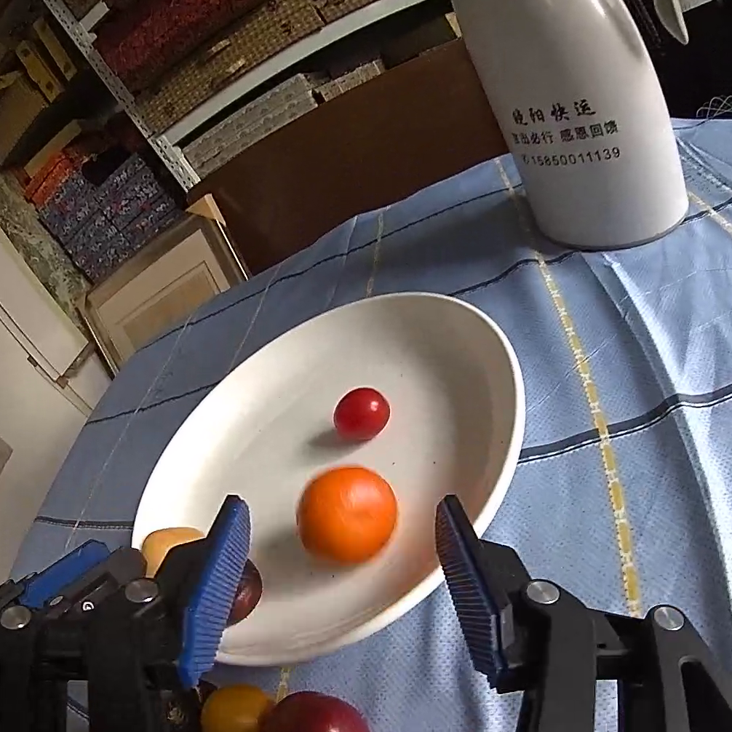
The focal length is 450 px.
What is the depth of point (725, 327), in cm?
17.6
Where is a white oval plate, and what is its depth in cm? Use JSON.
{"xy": [257, 440], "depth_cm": 32.1}
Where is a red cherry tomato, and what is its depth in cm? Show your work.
Location: (361, 413)
Endpoints: (334, 414), (389, 414)
Apparent size = 389 - 334 = 55 px
Actual size ≈ 3.1 cm
Depth = focal length × actual size / apparent size = 450 × 3.1 / 55 = 25.4 cm
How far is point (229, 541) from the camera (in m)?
0.10
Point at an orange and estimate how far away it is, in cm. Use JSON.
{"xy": [345, 515], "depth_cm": 18.0}
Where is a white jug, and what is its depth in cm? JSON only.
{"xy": [551, 36], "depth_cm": 18.7}
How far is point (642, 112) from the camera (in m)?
0.20
